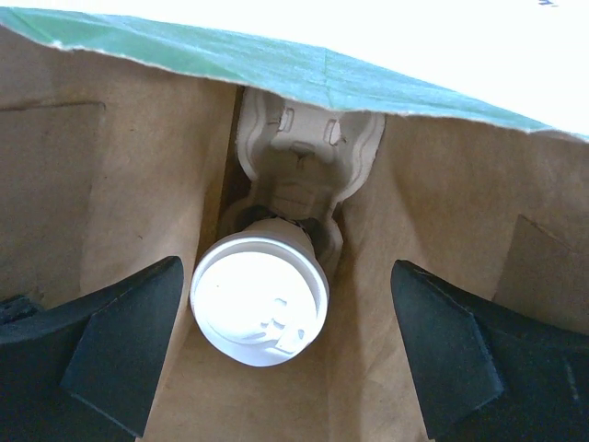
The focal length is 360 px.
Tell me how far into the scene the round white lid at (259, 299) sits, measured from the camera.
21.6 centimeters

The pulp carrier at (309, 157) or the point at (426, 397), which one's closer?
the point at (426, 397)

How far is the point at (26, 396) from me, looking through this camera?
6.2 centimeters

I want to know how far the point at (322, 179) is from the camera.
29.4 centimeters

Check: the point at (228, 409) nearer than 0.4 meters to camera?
yes

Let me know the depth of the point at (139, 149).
12.9 centimeters

